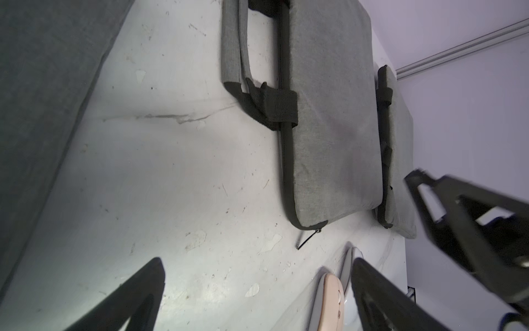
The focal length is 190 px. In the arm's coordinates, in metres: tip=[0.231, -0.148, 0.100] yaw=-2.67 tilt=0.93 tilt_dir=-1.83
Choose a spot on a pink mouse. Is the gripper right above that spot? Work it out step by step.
Pink mouse: at (329, 303)
Going straight down, the gripper lands at: (195, 240)
Gap right in the image ≈ 0.179 m
Gap up in the image ≈ -0.097 m
Image right, in the arm's axes = (cos(yaw), sin(yaw)) = (cos(-2.67), sin(-2.67)) = (-0.891, -0.454)
Image up, in the arm's axes = (-sin(yaw), cos(yaw)) = (0.454, -0.891)
Move = gap right * image right + gap up * image up = 0.179 * (-0.891, -0.454) + (-0.097) * (0.454, -0.891) = (-0.204, 0.005) m
New position = tip + move = (0.231, -0.148) + (-0.204, 0.005) = (0.027, -0.143) m
Distance to move = sqrt((-0.204)^2 + 0.005^2) = 0.204 m
Lined up (within 0.02 m)? 0.204 >= 0.02, so no
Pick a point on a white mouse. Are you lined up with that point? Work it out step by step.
White mouse: at (350, 312)
Going straight down, the gripper lands at: (195, 240)
Gap right in the image ≈ 0.257 m
Gap up in the image ≈ -0.138 m
Image right, in the arm's axes = (cos(yaw), sin(yaw)) = (cos(-2.67), sin(-2.67)) = (-0.891, -0.454)
Image up, in the arm's axes = (-sin(yaw), cos(yaw)) = (0.454, -0.891)
Move = gap right * image right + gap up * image up = 0.257 * (-0.891, -0.454) + (-0.138) * (0.454, -0.891) = (-0.292, 0.006) m
New position = tip + move = (0.231, -0.148) + (-0.292, 0.006) = (-0.061, -0.142) m
Distance to move = sqrt((-0.292)^2 + 0.006^2) = 0.292 m
Lined up (within 0.02 m)? 0.292 >= 0.02, so no
